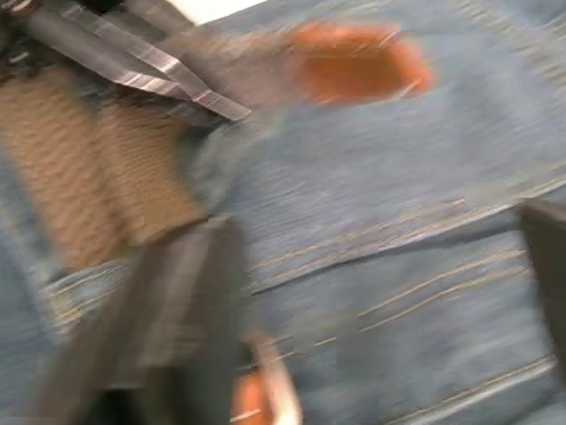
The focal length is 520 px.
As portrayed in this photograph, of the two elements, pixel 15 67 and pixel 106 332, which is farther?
pixel 15 67

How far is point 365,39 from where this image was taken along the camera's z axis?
137 millimetres

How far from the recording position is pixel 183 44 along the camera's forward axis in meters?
0.181

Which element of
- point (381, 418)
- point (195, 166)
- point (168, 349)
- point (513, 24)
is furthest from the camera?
point (513, 24)

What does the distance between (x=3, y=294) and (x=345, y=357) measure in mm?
128

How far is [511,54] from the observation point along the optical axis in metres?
0.283

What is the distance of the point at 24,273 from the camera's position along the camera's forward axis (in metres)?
0.201

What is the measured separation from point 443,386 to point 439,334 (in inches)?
0.77

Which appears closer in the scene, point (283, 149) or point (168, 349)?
point (168, 349)

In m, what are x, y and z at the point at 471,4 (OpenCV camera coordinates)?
(0.118, -0.130, 0.317)

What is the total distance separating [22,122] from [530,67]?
24.8 centimetres

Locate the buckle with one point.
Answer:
[258, 418]

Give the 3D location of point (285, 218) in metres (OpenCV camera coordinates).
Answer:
(0.001, 0.002, 0.206)

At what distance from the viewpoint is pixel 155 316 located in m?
0.068

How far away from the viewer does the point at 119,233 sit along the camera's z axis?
0.595ft

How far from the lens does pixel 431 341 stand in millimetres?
179

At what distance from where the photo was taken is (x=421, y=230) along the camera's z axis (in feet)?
0.681

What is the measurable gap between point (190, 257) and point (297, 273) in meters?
0.123
